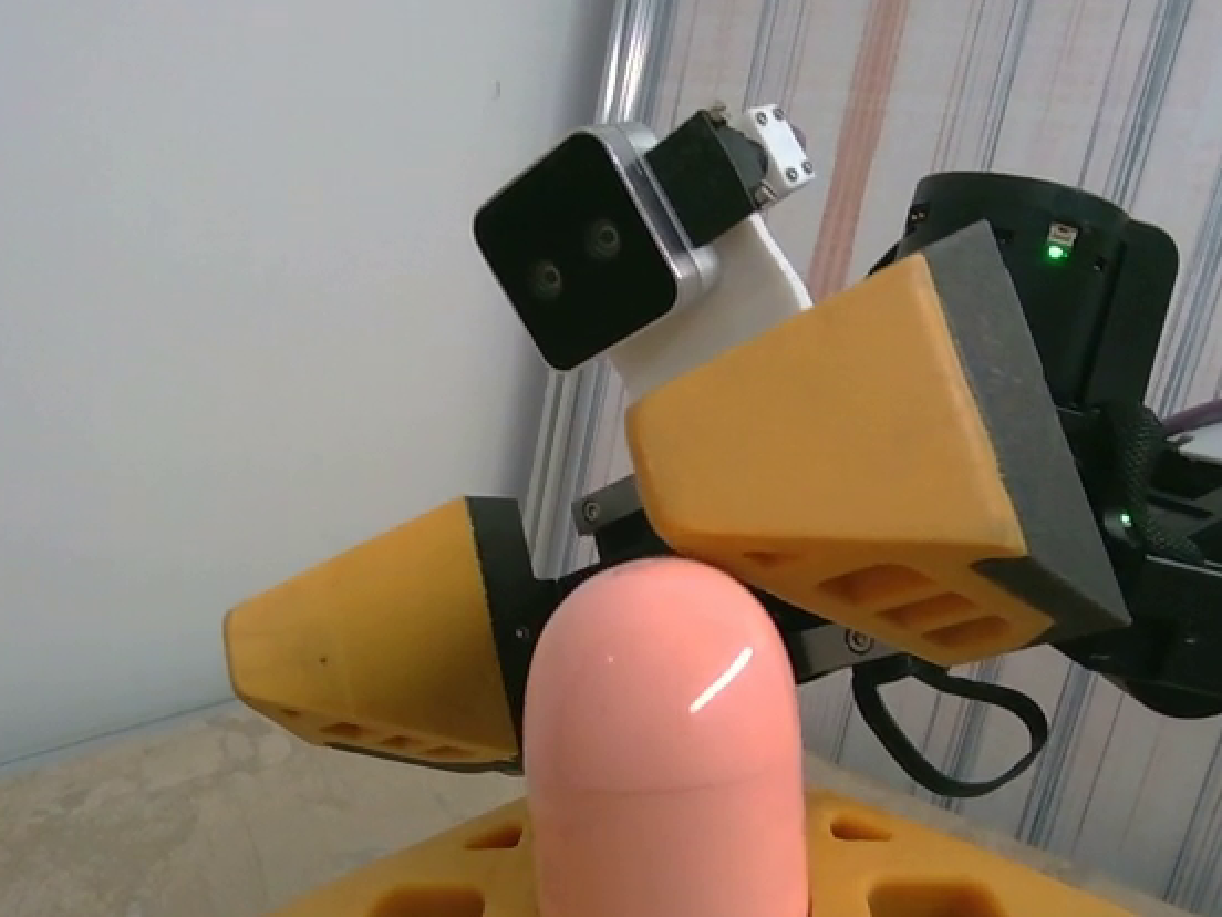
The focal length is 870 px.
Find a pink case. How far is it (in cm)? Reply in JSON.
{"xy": [660, 698], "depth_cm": 5.8}
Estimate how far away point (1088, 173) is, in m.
0.692
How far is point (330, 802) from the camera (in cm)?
54.9
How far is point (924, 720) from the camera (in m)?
0.779
